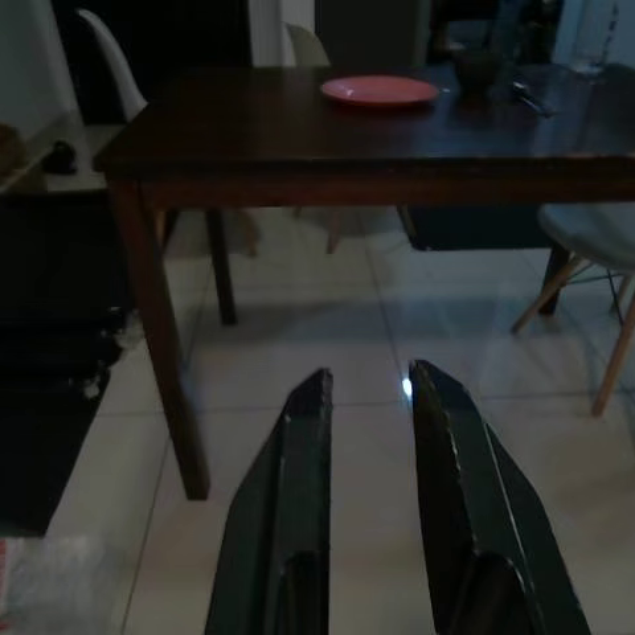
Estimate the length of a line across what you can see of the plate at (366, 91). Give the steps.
Actual span ≈ 20.3 cm
Opposite edges: (322, 91), (437, 91)
Span in pixels = 437 - 322 = 115 px
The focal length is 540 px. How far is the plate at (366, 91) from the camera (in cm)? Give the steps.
Depth = focal length × actual span / span in pixels = 540 × 20.3 / 115 = 95.3 cm
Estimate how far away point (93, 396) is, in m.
1.15
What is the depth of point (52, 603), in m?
0.78
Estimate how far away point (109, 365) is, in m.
1.23
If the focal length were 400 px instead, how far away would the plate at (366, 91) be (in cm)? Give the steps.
Depth = focal length × actual span / span in pixels = 400 × 20.3 / 115 = 70.6 cm
